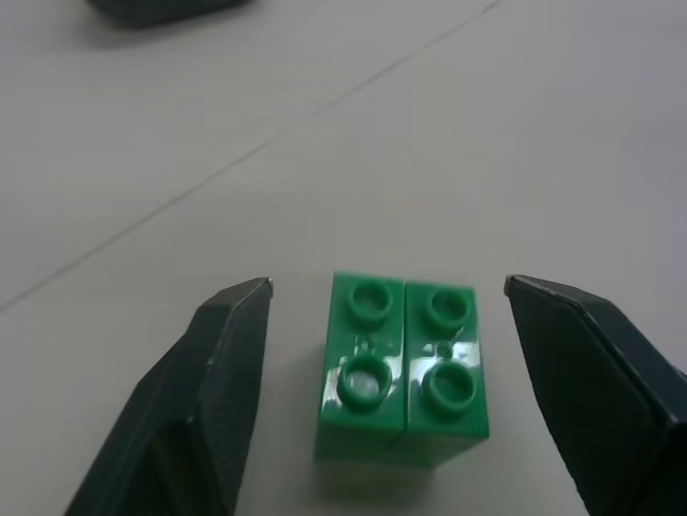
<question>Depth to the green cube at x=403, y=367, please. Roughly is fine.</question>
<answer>around 3 in</answer>
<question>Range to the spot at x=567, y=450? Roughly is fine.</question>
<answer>around 3 in</answer>
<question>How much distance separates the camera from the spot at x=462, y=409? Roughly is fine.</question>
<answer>around 3 in</answer>
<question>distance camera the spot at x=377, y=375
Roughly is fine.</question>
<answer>around 3 in</answer>
